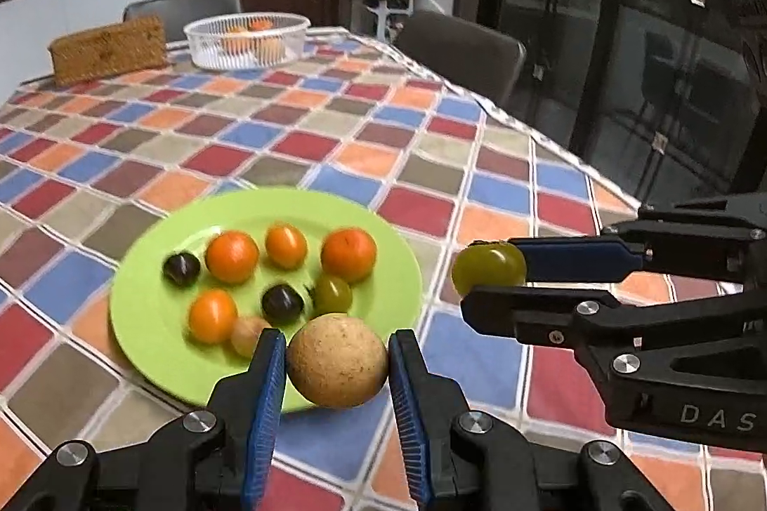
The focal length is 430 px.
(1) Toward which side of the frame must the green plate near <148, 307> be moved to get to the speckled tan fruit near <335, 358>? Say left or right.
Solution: right
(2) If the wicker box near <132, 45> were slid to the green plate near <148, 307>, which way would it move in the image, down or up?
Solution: down
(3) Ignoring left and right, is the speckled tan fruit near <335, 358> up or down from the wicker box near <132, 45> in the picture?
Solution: down
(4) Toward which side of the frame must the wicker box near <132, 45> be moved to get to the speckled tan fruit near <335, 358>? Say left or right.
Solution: right
